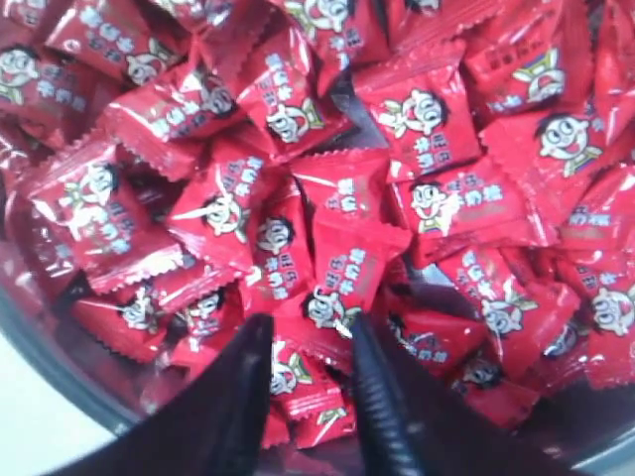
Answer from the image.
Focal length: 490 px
Q1. Estimate how far from the lens the point at (495,217) is. Tell me briefly.
A1. About 5.3 inches from the camera.

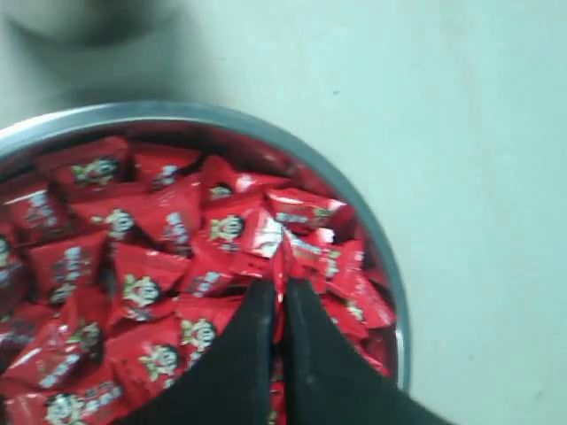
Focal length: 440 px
Q2. Estimate how far from the lens the point at (306,236) is. Tell me briefly.
A2. About 7.9 inches from the camera.

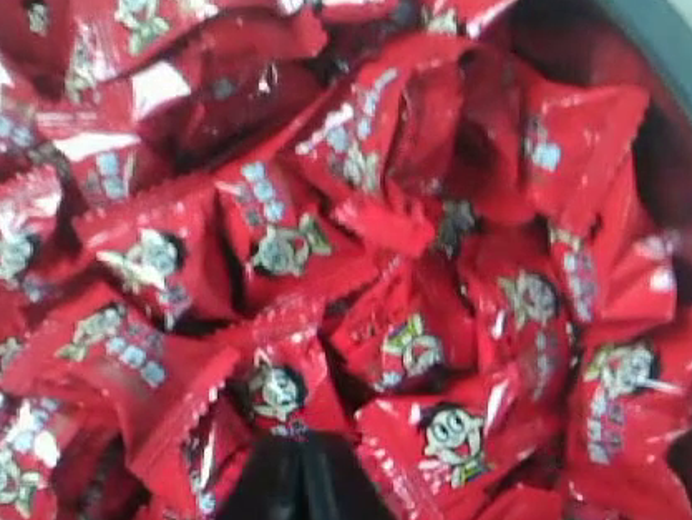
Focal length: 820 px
Q3. Estimate how far from the lens the point at (5,269) is. Tell me briefly.
A3. About 6.5 inches from the camera.

